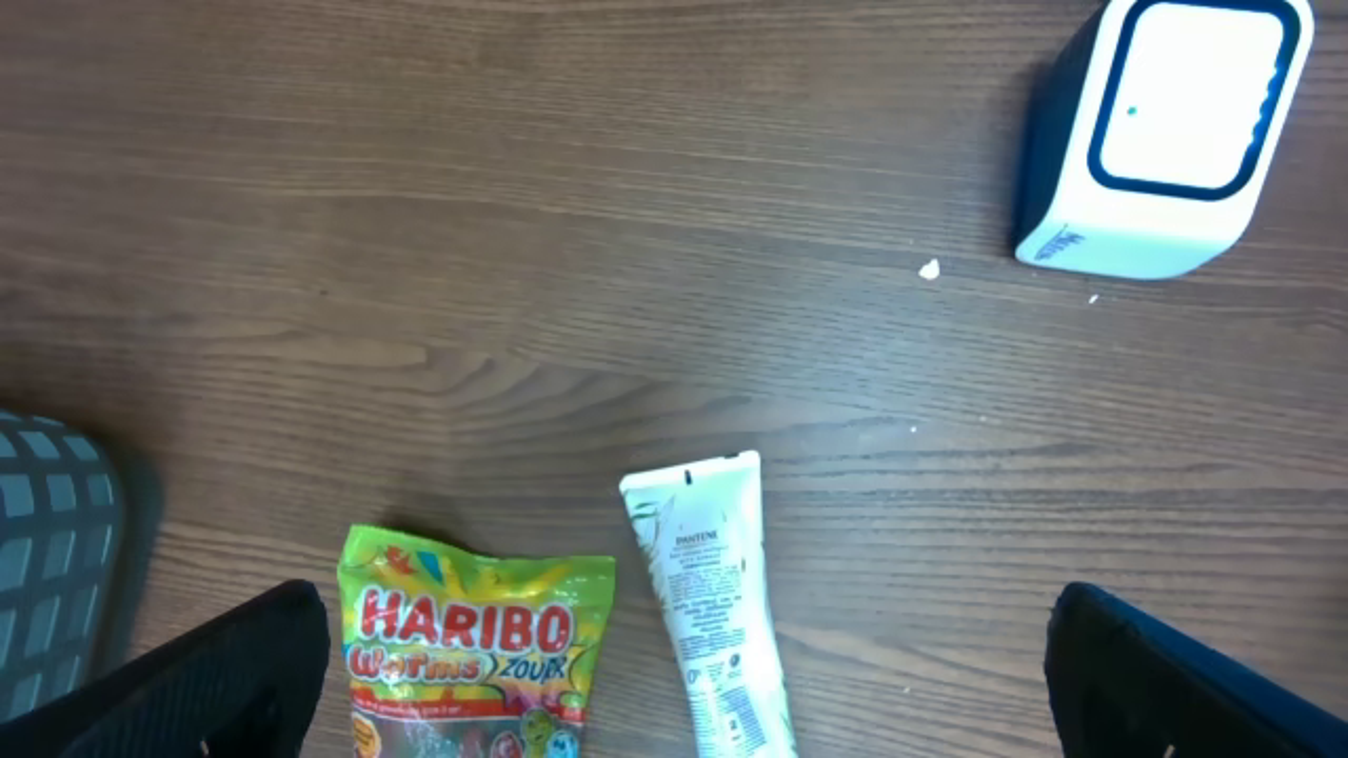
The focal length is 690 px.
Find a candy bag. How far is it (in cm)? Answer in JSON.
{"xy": [470, 628], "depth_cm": 34.4}
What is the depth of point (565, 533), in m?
0.38
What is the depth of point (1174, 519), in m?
0.36
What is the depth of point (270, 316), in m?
0.40
